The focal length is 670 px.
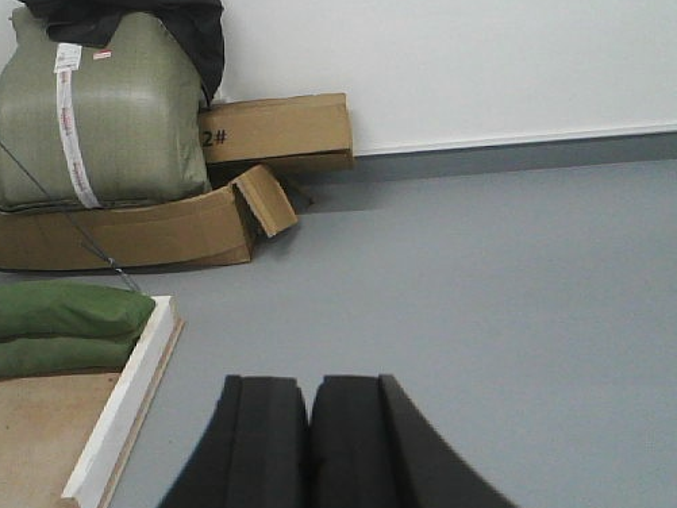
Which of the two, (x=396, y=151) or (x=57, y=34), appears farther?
(x=396, y=151)

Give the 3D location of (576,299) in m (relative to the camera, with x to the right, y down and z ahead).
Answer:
(0.594, 0.113, 1.716)

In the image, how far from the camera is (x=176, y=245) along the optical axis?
77.06 inches

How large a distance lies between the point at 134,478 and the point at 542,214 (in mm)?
1437

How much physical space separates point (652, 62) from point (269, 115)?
1256mm

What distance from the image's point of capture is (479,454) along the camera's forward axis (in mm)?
1291

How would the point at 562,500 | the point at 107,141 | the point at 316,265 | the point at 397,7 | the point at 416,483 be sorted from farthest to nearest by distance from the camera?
the point at 397,7 → the point at 316,265 → the point at 107,141 → the point at 562,500 → the point at 416,483

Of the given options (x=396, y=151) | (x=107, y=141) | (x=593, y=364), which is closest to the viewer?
(x=593, y=364)

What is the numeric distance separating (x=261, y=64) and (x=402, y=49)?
0.480 m

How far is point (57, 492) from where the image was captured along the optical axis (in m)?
1.279

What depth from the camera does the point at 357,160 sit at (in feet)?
8.005

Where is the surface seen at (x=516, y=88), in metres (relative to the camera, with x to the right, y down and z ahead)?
(0.602, -0.561, 2.301)

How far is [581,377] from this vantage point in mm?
1460

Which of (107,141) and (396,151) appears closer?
(107,141)

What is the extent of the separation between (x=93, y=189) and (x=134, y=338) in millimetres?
512

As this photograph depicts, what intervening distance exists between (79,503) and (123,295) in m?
0.564

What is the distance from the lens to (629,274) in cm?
179.2

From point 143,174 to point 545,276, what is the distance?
3.691 feet

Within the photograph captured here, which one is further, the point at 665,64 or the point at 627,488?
the point at 665,64

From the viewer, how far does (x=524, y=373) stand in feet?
4.882

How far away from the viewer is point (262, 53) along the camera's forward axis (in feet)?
7.480

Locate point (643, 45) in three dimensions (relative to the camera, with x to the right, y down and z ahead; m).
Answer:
(0.980, -0.673, 2.215)

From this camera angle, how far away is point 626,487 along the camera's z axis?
1.205m
